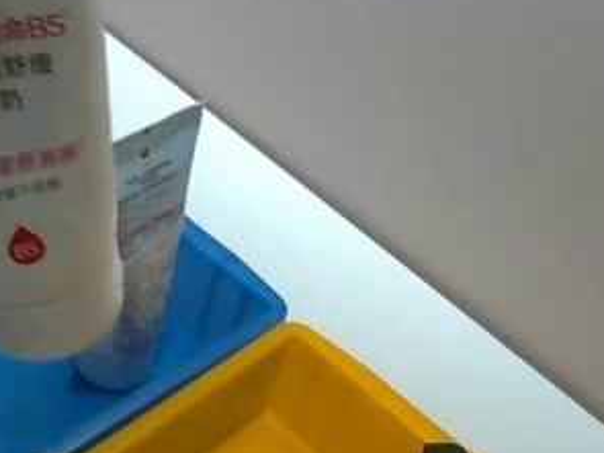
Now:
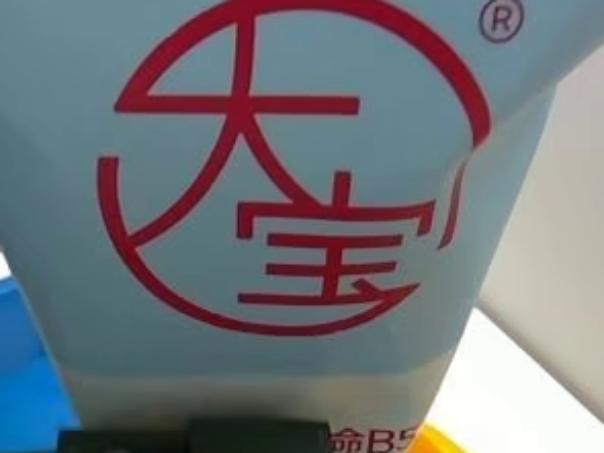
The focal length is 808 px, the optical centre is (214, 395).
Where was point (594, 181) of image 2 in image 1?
[455, 104]
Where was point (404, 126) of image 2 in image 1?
out of view
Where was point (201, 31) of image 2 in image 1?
out of view
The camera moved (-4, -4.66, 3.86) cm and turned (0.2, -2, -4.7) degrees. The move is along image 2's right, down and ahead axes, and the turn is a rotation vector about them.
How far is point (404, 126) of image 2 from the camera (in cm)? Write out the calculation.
Same point in image 1: out of view, so can't triangulate
Depth by eye ~ 8.1 cm
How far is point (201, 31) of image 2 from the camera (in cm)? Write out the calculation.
Same point in image 1: out of view, so can't triangulate
Depth by eye ~ 7.4 cm
